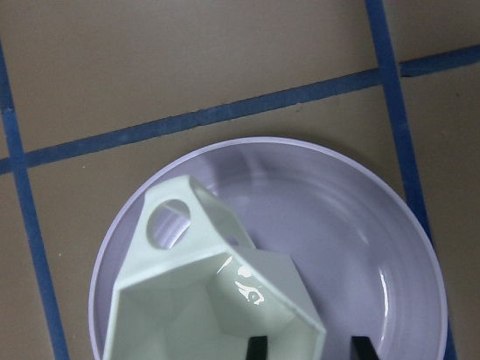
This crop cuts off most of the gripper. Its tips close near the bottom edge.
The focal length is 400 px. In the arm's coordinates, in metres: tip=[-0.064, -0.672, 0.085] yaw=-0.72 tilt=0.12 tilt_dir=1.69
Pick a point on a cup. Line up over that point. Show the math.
Cup: at (202, 324)
Where the gripper would land: (314, 330)
Error right in the image ≈ -0.061 m
Error up in the image ≈ -0.004 m
Image right, in the arm's axes = (cos(yaw), sin(yaw)) = (cos(-0.72), sin(-0.72)) = (0.752, -0.659)
Image up, in the arm's axes = (-sin(yaw), cos(yaw)) = (0.659, 0.752)
Move = error right × image right + error up × image up = -0.061 × (0.752, -0.659) + (-0.004) × (0.659, 0.752) = (-0.049, 0.037) m
Goal = tip + move = (-0.064, -0.672) + (-0.049, 0.037) = (-0.113, -0.635) m
Length of the move = √((-0.049)² + 0.037²) = 0.061 m
Already lined up (within 0.02 m)? 0.061 ≥ 0.02, so no
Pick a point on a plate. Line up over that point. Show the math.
Plate: at (367, 227)
Where the gripper would land: (314, 330)
Error right in the image ≈ 0.030 m
Error up in the image ≈ 0.046 m
Image right, in the arm's axes = (cos(yaw), sin(yaw)) = (cos(-0.72), sin(-0.72)) = (0.752, -0.659)
Image up, in the arm's axes = (-sin(yaw), cos(yaw)) = (0.659, 0.752)
Move = error right × image right + error up × image up = 0.030 × (0.752, -0.659) + 0.046 × (0.659, 0.752) = (0.053, 0.015) m
Goal = tip + move = (-0.064, -0.672) + (0.053, 0.015) = (-0.011, -0.657) m
Length of the move = √(0.053² + 0.015²) = 0.055 m
Already lined up (within 0.02 m)? 0.055 ≥ 0.02, so no
